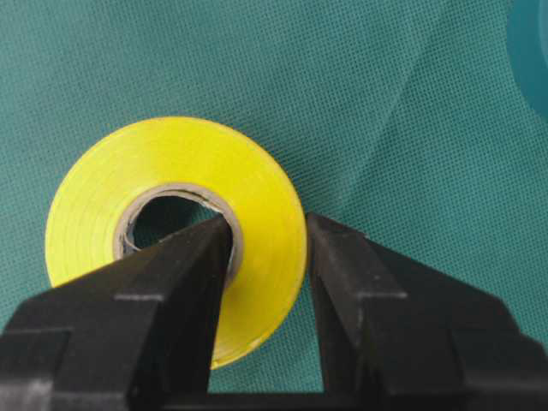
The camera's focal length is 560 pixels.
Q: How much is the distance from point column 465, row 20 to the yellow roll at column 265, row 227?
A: around 0.108 meters
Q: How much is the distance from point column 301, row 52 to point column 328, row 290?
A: around 0.093 meters
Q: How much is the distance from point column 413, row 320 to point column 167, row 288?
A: around 0.042 meters
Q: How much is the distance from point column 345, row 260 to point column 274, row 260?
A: around 0.038 meters
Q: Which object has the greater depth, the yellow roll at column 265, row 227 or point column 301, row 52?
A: point column 301, row 52
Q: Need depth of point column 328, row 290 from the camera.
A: around 0.122 meters
